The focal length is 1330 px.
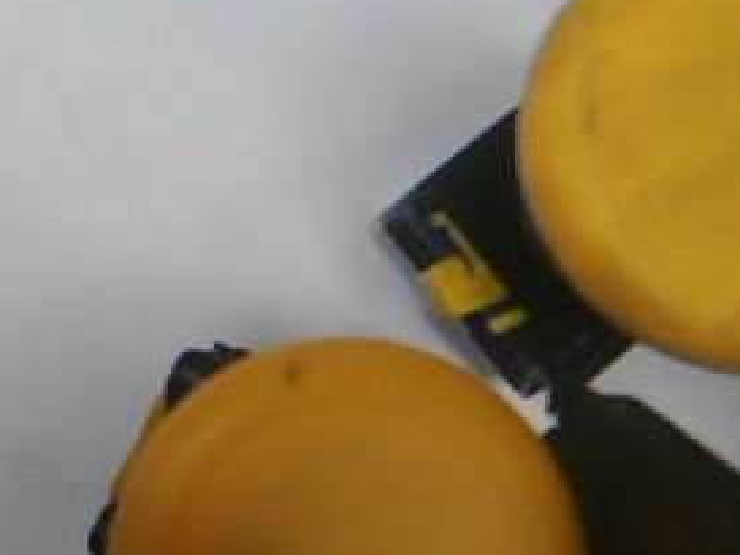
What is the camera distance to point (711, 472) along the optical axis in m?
0.10

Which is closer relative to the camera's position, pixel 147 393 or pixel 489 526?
pixel 489 526

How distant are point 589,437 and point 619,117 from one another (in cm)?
2.7

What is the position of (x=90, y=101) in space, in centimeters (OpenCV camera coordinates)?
(-3.9, -2.4, 18.1)

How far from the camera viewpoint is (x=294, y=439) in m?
0.10

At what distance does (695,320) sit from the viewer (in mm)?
112

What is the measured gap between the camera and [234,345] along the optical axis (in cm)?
18.0

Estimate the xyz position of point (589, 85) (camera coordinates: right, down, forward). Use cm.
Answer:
(1.8, -1.6, 11.2)

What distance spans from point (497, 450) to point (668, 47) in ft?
0.12

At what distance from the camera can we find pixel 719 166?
112 millimetres

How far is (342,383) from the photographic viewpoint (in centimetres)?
10.7

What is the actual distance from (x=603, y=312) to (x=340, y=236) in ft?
0.24

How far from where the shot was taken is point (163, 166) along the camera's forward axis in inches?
7.13

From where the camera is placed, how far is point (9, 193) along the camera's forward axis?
17.8 centimetres

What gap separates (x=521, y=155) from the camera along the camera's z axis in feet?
0.38

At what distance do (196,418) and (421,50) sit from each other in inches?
3.69

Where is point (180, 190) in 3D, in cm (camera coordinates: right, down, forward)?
(-2.6, -1.2, 18.1)

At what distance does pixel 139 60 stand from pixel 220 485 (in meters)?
0.09

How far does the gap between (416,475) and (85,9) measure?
102mm

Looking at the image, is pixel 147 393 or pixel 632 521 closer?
pixel 632 521

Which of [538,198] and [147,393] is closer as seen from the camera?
[538,198]
